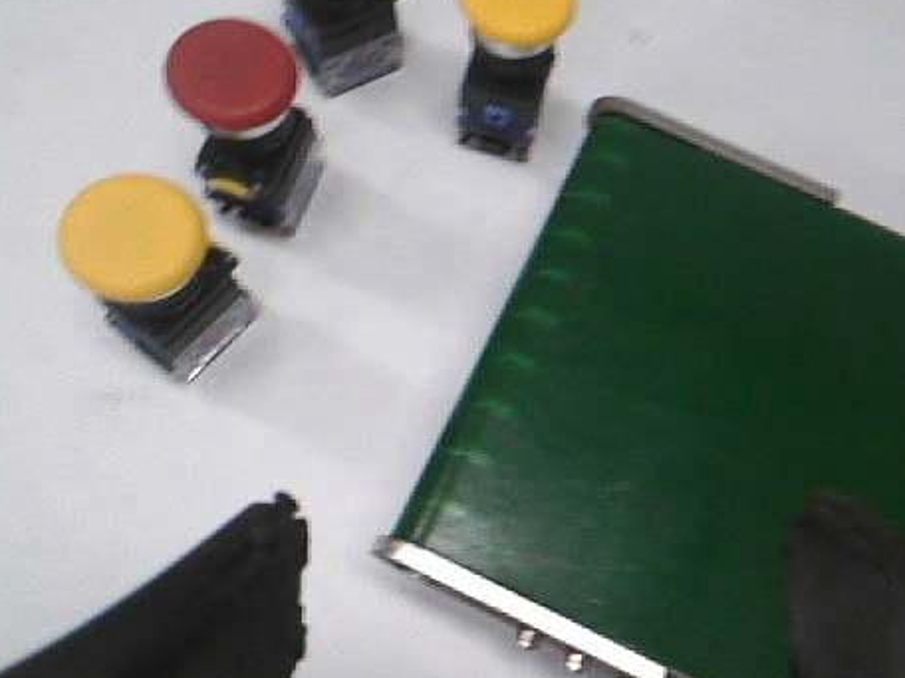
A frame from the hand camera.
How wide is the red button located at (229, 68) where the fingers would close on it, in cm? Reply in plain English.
It measures about 3.7cm.
